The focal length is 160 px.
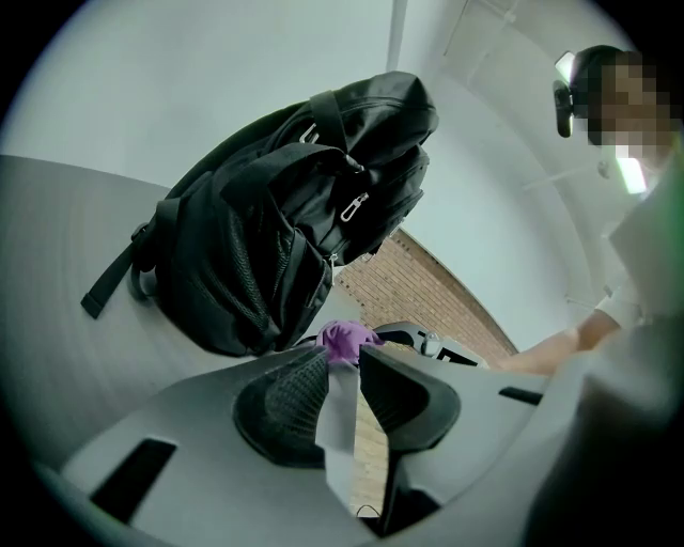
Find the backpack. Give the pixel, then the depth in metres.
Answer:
(278, 235), 0.152 metres

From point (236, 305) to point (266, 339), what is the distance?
6.1 cm

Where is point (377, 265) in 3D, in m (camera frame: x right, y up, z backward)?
(0.411, 0.027, -1.787)

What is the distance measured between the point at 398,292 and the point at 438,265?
56.7 centimetres

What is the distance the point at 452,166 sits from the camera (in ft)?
4.68

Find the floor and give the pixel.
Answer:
[368,449]

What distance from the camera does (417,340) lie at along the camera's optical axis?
0.23m

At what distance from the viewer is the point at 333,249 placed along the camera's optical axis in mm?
215

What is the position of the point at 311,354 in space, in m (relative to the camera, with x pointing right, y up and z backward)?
(-0.017, -0.050, -0.086)

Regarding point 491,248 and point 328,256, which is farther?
point 491,248

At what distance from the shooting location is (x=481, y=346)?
1670 mm

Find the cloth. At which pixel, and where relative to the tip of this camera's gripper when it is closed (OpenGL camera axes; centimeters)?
[344,341], offset (-0.2, -7.6, -15.8)

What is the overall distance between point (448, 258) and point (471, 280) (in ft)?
1.40

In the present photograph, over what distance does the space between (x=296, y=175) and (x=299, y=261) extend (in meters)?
0.09

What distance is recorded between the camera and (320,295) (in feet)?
0.66

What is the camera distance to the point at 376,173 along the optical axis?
19.2cm

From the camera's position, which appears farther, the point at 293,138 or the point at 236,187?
the point at 293,138

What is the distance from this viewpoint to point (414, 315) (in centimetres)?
176.2

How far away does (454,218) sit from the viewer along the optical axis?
1513 mm

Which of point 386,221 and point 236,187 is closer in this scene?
point 236,187
